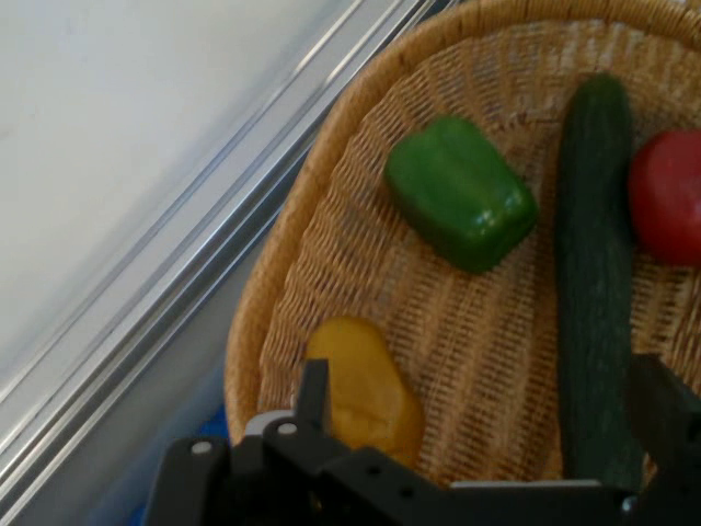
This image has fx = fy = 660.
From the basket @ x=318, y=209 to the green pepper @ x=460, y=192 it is 86 millimeters.
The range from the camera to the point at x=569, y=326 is 332 millimeters.
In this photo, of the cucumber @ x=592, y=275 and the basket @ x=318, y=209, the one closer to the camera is the cucumber.
